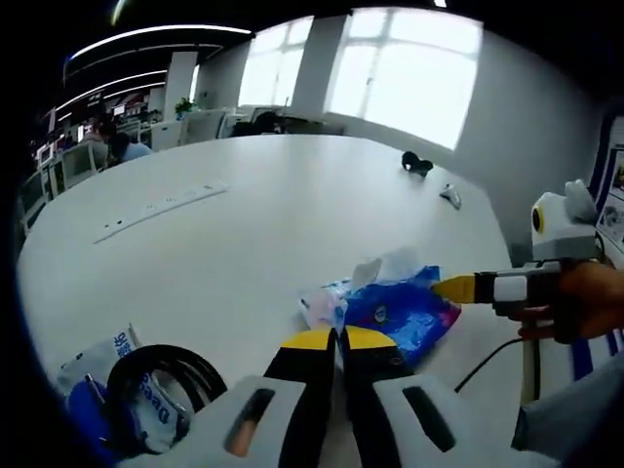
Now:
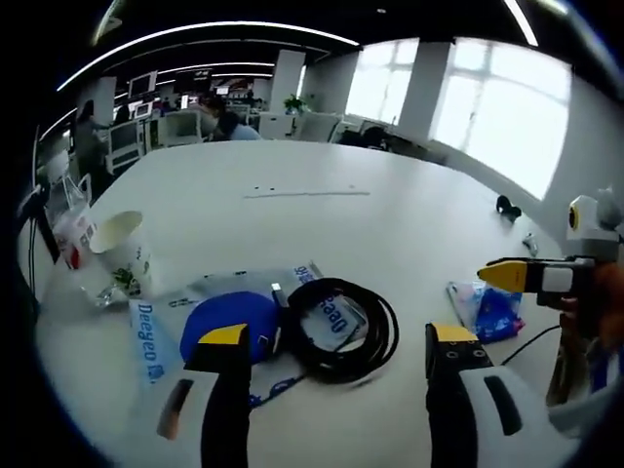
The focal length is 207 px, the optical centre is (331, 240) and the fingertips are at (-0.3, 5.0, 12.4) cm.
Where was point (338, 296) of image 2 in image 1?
[152, 375]
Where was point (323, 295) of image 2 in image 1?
[139, 374]
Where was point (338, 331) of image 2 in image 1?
[166, 422]
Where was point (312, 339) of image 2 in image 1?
[147, 433]
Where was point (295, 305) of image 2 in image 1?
[114, 396]
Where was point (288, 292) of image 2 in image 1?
[106, 378]
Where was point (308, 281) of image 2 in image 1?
[123, 356]
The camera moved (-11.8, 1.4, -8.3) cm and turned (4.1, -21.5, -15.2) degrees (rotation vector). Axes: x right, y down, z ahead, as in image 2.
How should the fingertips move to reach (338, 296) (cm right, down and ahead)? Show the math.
Match in image 1: (152, 375)
Lens distortion: too large to triangulate
Estimated depth ≈ 20.0 cm
Right of the camera ≈ 0.7 cm
Down from the camera ≈ 5.6 cm
Offset = (right, down, depth) - fingertips = (0.7, 5.6, 20.0) - (-0.3, 5.0, 12.4) = (1.0, 0.6, 7.6) cm
Between the fingers? no
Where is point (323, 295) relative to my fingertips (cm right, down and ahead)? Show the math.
Match in image 1: (139, 374)
Lens distortion: too large to triangulate
Estimated depth ≈ 20.1 cm
Right of the camera ≈ -0.8 cm
Down from the camera ≈ 5.5 cm
Offset = (right, down, depth) - fingertips = (-0.8, 5.5, 20.1) - (-0.3, 5.0, 12.4) = (-0.5, 0.5, 7.7) cm
Between the fingers? no
